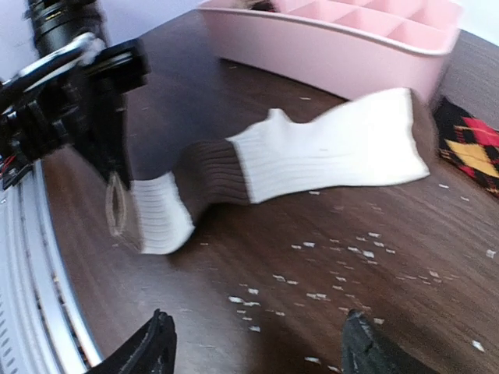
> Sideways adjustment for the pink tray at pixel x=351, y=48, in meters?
About 0.081 meters to the right.
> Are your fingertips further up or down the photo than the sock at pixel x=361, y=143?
The fingertips are further down in the photo.
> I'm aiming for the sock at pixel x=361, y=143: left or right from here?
That's right.
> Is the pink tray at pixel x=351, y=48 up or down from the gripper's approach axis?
Go up.
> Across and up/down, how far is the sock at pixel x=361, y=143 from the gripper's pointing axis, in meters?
Go 0.085 meters to the right and 0.038 meters up.
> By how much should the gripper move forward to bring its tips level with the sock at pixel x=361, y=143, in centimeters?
Around 13.4 centimeters forward.
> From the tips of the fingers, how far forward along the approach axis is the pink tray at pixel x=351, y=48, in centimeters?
Around 16.1 centimeters to go.
